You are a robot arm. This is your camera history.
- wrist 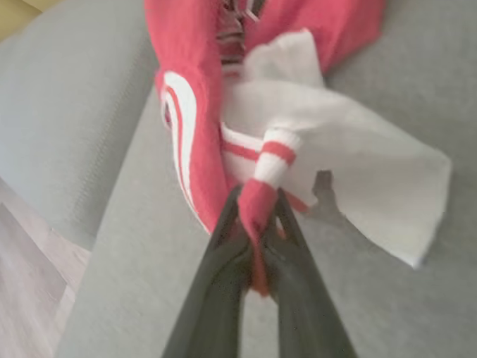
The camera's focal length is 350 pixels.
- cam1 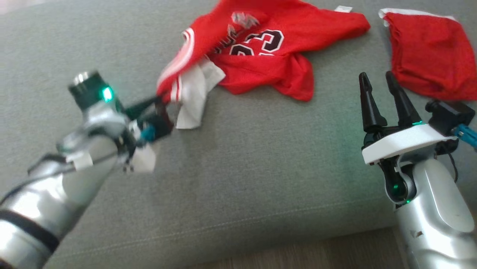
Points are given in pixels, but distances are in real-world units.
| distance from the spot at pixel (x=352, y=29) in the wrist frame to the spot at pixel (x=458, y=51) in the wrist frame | 5.3 centimeters |
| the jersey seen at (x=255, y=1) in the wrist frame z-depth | 20.9 centimeters |
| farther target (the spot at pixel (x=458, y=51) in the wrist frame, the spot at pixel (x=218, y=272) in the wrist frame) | the spot at pixel (x=458, y=51) in the wrist frame |
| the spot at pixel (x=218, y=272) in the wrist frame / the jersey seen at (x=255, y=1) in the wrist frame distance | 18.8 centimeters |
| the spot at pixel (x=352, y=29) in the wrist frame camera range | 17.6 centimeters |
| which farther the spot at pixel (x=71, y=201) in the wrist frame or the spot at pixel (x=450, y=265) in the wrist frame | the spot at pixel (x=71, y=201) in the wrist frame |
